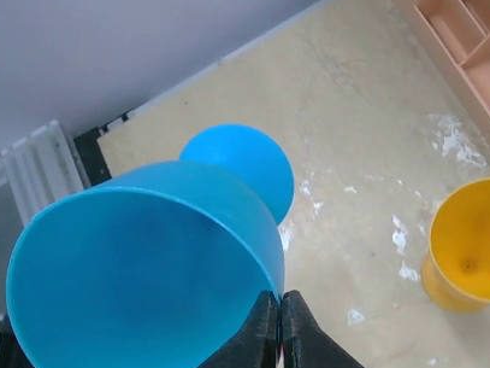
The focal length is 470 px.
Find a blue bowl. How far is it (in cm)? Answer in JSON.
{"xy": [135, 276], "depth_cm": 19.2}
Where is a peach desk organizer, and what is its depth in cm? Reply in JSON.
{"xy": [470, 5], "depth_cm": 48.4}
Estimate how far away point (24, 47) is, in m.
0.474
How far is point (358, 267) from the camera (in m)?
0.486
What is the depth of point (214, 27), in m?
0.561
